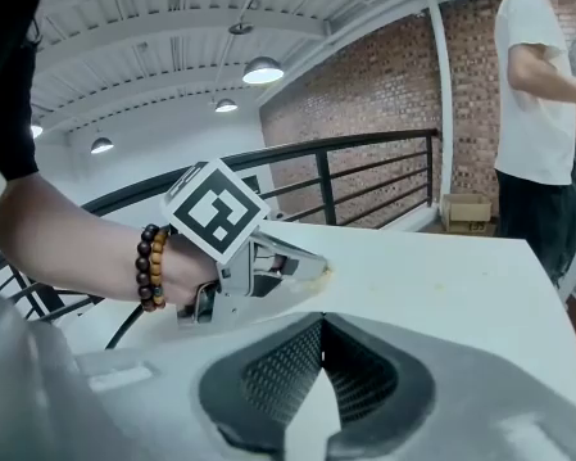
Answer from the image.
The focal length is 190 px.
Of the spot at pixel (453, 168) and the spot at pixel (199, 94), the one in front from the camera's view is the spot at pixel (453, 168).
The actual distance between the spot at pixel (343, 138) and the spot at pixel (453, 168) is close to 1.50 m.
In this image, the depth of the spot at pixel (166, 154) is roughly 4.66 m.
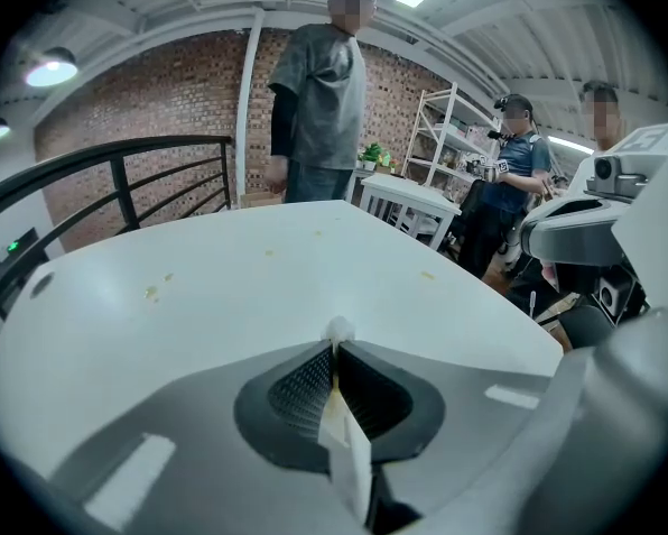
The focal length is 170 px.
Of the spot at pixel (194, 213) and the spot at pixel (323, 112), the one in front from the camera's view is the spot at pixel (323, 112).
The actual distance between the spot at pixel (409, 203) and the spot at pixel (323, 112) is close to 0.64 m.
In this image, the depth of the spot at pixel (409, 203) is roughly 0.86 m.
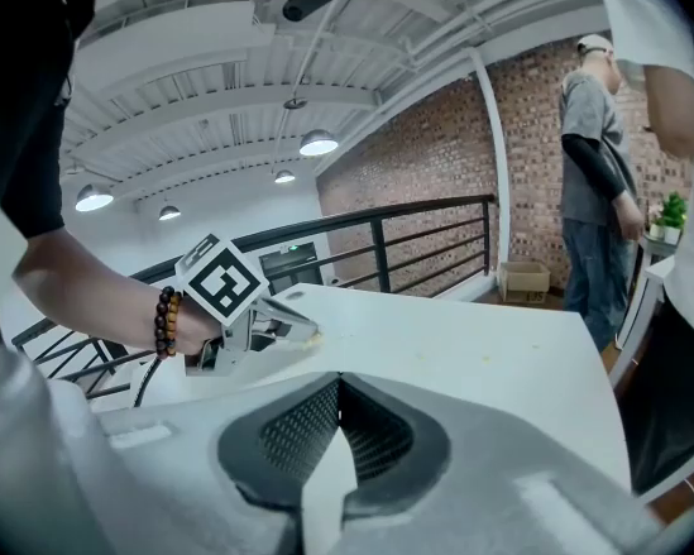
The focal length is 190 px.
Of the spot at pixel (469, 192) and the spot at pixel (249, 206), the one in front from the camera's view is the spot at pixel (469, 192).
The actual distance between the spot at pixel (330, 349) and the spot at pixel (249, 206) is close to 5.77 m.
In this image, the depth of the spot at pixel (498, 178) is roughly 1.48 m.
